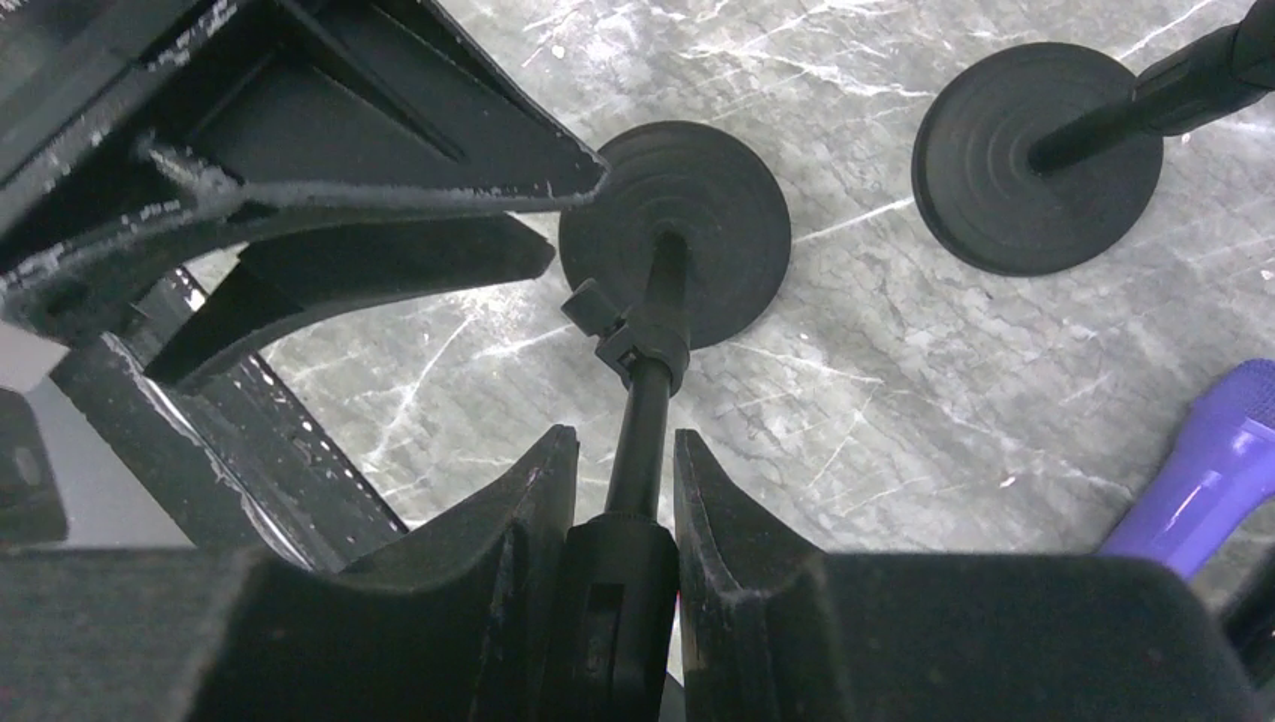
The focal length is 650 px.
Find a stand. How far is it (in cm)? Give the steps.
Position in the image: (1038, 157)
Edges: (1085, 49), (1120, 236)
Size in the image = √((1120 − 1085)² + (236 − 49)²) = 190 px
Actual size ≈ 8.9 cm
Distance from the camera = focal length × actual size / size in the image = 650 × 8.9 / 190 = 30.4 cm
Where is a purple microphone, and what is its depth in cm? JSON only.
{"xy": [1215, 482], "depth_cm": 29.0}
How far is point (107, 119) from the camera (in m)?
0.111
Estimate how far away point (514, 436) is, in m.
0.377
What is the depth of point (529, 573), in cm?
8.9
